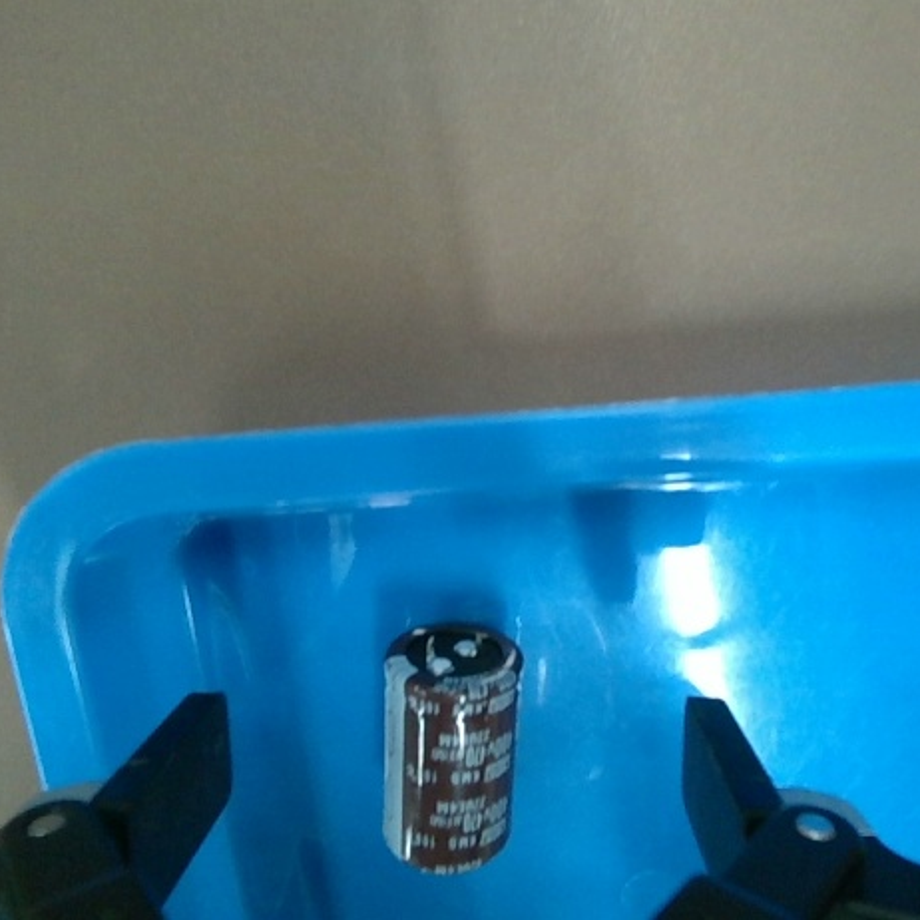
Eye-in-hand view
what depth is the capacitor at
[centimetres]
16.0
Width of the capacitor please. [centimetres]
2.8
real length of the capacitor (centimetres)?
5.3
